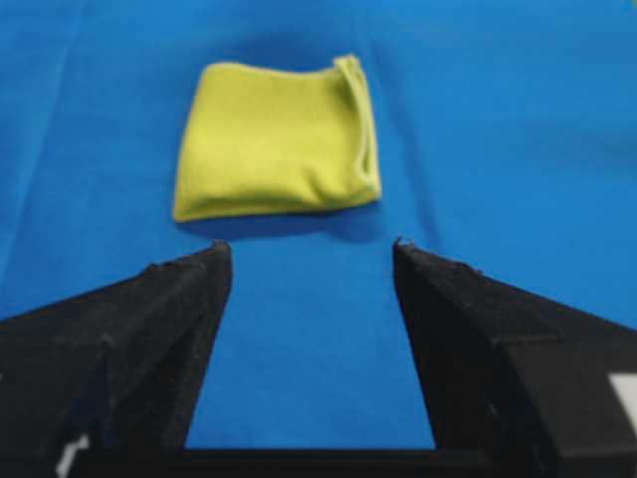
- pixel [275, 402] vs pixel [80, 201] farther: pixel [80, 201]
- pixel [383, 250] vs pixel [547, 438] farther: pixel [383, 250]
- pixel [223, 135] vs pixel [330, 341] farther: pixel [223, 135]
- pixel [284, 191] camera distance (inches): 16.1
